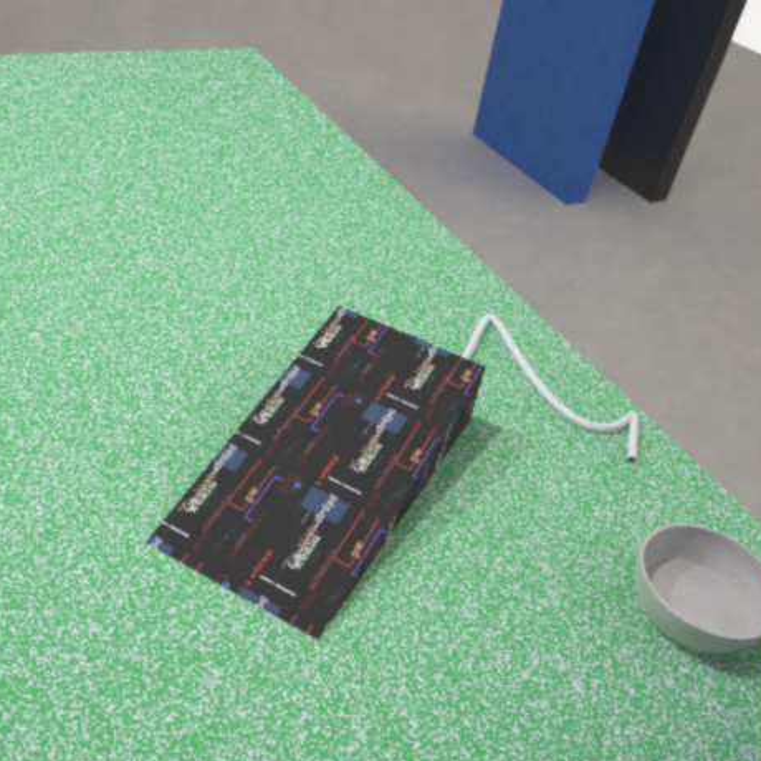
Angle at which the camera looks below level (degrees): 38
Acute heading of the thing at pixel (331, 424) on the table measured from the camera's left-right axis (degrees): 63
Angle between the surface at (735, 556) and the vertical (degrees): 11
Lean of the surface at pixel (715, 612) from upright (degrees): 90
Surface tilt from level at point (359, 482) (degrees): 13
